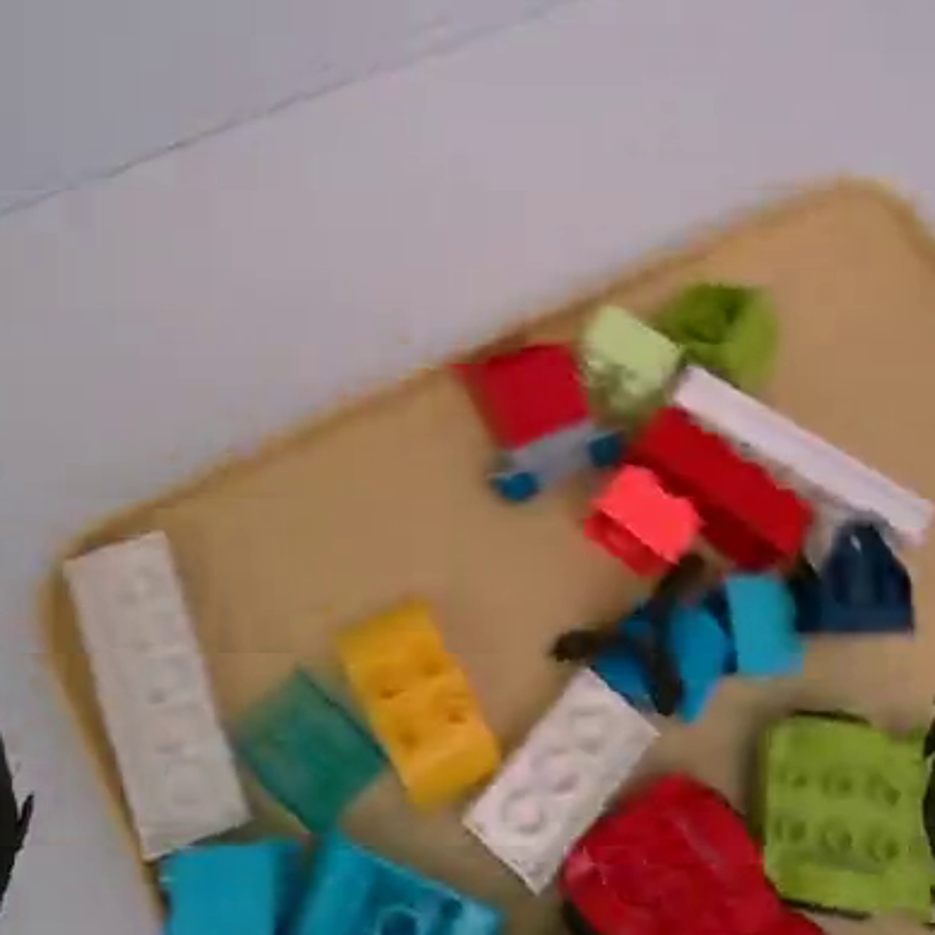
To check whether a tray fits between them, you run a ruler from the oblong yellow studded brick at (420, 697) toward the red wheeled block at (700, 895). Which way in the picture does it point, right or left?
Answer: right
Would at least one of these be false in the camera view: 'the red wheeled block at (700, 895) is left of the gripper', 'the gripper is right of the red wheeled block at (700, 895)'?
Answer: yes
